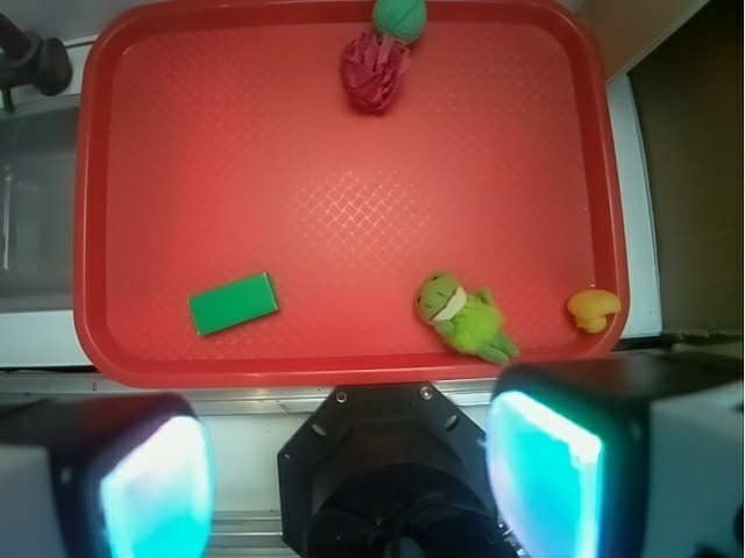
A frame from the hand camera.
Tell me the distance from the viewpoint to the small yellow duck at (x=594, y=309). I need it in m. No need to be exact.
0.28 m.

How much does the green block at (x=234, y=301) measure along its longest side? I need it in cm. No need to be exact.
6 cm.

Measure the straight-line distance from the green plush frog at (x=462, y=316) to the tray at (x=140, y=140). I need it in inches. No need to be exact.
11 in.

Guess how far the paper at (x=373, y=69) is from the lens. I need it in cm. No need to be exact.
27 cm.

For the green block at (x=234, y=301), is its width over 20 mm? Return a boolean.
True

